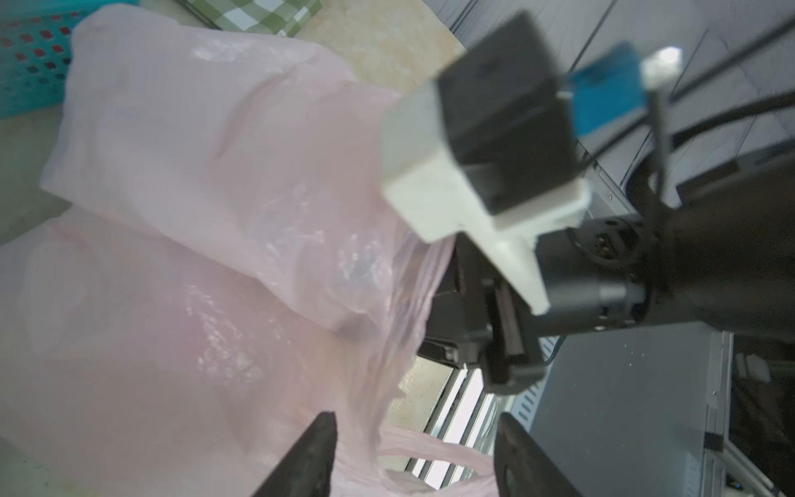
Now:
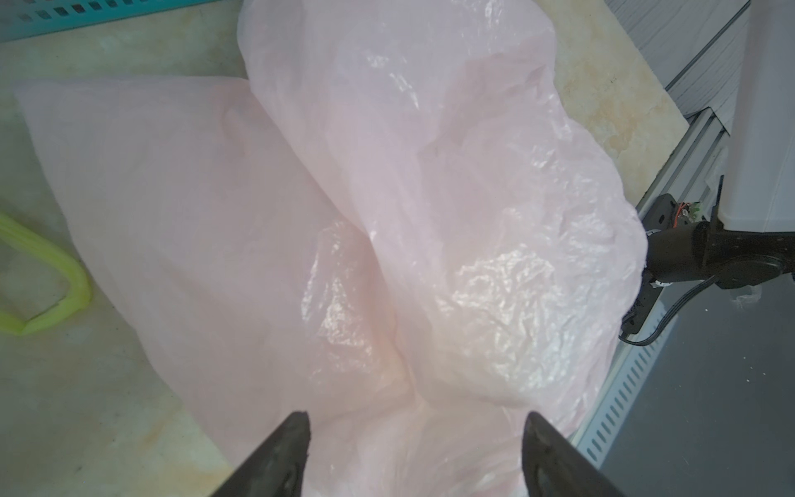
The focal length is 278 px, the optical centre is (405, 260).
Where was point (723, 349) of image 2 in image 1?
[606, 341]
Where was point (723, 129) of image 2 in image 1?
[585, 150]
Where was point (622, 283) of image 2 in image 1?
moved
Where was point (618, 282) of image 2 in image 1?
moved
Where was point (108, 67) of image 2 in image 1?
out of view
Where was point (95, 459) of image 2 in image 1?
out of view
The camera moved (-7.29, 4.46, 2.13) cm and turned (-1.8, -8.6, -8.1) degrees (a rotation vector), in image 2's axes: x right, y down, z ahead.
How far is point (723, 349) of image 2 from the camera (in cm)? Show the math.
In image 1: (606, 341)
Lens distortion: small
Without the rotation = (606, 341) rotated by (1.8, 8.6, 8.1) degrees = (660, 375)
Shift in x = 660 - 723 = -63 px
Pixels from centre = 660 - 405 = 255 px
Depth = (focal length × move right - pixels from centre × move ahead) / shift = (278 × (-7.29) - 255 × 2.13) / (-63) = (-2026.62 - 543.15) / (-63) = -2569.77 / (-63) = 40.8 cm
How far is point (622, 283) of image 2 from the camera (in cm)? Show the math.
In image 1: it moved, so can't triangulate
Depth ≈ 13.0 cm
